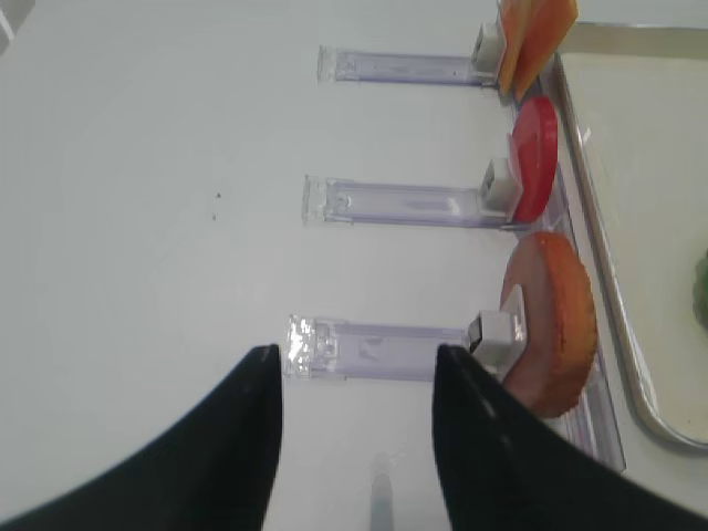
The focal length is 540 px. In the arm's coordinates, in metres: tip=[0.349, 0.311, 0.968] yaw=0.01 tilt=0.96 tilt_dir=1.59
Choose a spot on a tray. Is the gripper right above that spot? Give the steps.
Tray: pixel (639, 154)
Where the gripper would land: (359, 503)
Error right in the image: about 0.220 m
Error up in the image: about 0.247 m
Image right, in the arm's axes = (cos(yaw), sin(yaw)) = (cos(0.01), sin(0.01)) = (1.000, 0.010)
Image up, in the arm's axes = (-sin(yaw), cos(yaw)) = (-0.010, 1.000)
Move = error right * image right + error up * image up = 0.220 * (1.000, 0.010) + 0.247 * (-0.010, 1.000) = (0.218, 0.249) m
Goal = tip + move = (0.349, 0.311) + (0.218, 0.249) = (0.567, 0.560) m
Length of the move = sqrt(0.218^2 + 0.249^2) = 0.331 m
Lined up (within 0.02 m)? 0.331 >= 0.02, so no
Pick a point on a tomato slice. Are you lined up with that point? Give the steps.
Tomato slice: pixel (534, 137)
Where the gripper would land: (359, 503)
Error right in the image: about 0.110 m
Error up in the image: about 0.195 m
Image right, in the arm's axes = (cos(yaw), sin(yaw)) = (cos(0.01), sin(0.01)) = (1.000, 0.010)
Image up, in the arm's axes = (-sin(yaw), cos(yaw)) = (-0.010, 1.000)
Move = error right * image right + error up * image up = 0.110 * (1.000, 0.010) + 0.195 * (-0.010, 1.000) = (0.108, 0.196) m
Goal = tip + move = (0.349, 0.311) + (0.108, 0.196) = (0.457, 0.507) m
Length of the move = sqrt(0.108^2 + 0.196^2) = 0.224 m
Lined up (within 0.02 m)? 0.224 >= 0.02, so no
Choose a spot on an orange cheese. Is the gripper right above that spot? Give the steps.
Orange cheese: pixel (554, 17)
Where the gripper would land: (359, 503)
Error right in the image: about 0.139 m
Error up in the image: about 0.297 m
Image right, in the arm's axes = (cos(yaw), sin(yaw)) = (cos(0.01), sin(0.01)) = (1.000, 0.010)
Image up, in the arm's axes = (-sin(yaw), cos(yaw)) = (-0.010, 1.000)
Move = error right * image right + error up * image up = 0.139 * (1.000, 0.010) + 0.297 * (-0.010, 1.000) = (0.136, 0.298) m
Goal = tip + move = (0.349, 0.311) + (0.136, 0.298) = (0.485, 0.609) m
Length of the move = sqrt(0.136^2 + 0.298^2) = 0.328 m
Lined up (within 0.02 m)? 0.328 >= 0.02, so no
